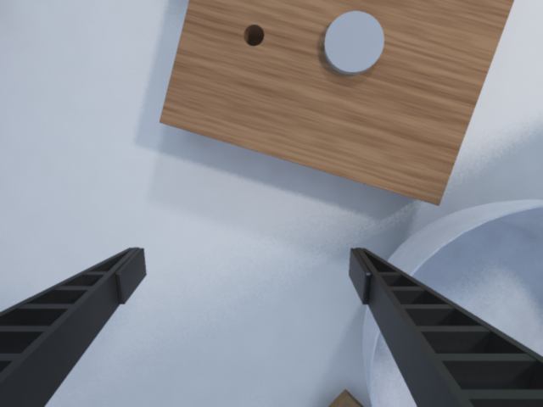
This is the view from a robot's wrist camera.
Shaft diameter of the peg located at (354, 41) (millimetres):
40
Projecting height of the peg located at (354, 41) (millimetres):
7
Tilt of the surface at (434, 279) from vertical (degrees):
90
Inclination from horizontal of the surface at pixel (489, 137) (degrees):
0
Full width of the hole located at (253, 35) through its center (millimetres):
15
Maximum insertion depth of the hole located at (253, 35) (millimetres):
26
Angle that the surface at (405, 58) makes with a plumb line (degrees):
90
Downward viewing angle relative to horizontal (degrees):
82
